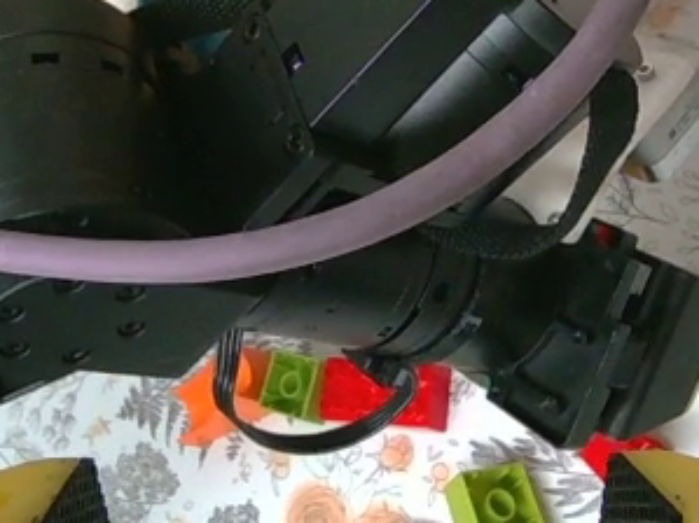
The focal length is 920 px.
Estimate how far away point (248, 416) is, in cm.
49.5
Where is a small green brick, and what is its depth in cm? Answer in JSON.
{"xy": [494, 505], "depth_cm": 39.2}
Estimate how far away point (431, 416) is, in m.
0.431
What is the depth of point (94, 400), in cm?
58.9
